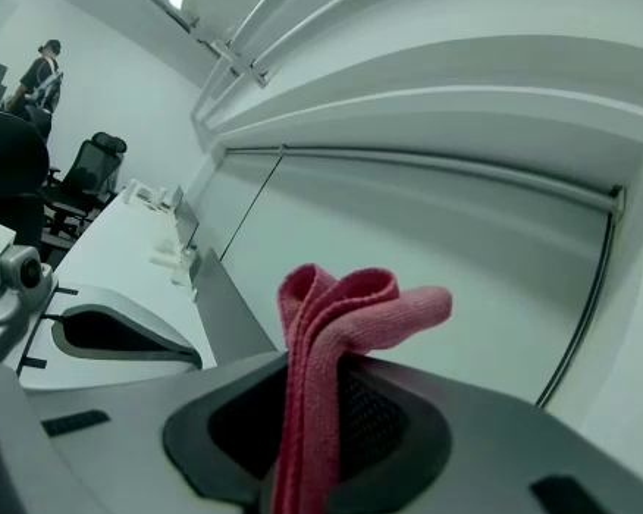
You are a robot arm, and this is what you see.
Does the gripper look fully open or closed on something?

Closed on something

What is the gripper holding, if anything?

A pink cloth

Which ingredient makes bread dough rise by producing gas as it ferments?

Yeast

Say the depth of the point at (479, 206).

Depth: 62.1cm.

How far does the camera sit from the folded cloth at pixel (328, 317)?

Approximately 10.0cm.

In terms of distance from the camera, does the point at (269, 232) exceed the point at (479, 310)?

yes

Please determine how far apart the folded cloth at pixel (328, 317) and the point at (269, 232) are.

Approximately 120.8cm.

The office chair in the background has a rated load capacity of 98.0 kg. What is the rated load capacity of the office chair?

98.0 kg

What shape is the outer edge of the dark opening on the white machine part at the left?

Rounded teardrop

